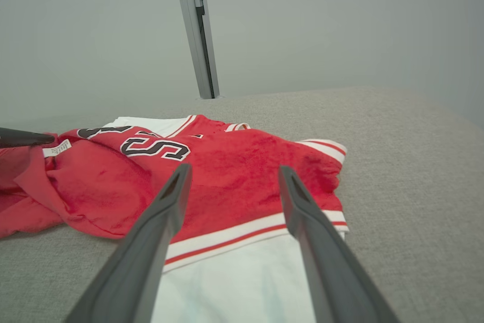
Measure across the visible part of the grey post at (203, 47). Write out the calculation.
Actual size ≈ 6.6 cm
Opposite edges: (190, 50), (213, 45)
Size in the image = √((213 - 190)² + (50 - 45)²) = 24 px
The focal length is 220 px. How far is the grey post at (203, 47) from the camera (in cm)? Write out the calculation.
Distance from the camera = focal length · actual size / size in the image = 220 · 6.6 / 24 = 60.5 cm
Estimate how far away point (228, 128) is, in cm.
28.4
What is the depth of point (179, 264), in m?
0.16
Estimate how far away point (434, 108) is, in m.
0.32
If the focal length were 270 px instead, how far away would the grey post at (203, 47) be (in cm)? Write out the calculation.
Distance from the camera = focal length · actual size / size in the image = 270 · 6.6 / 24 = 74.2 cm
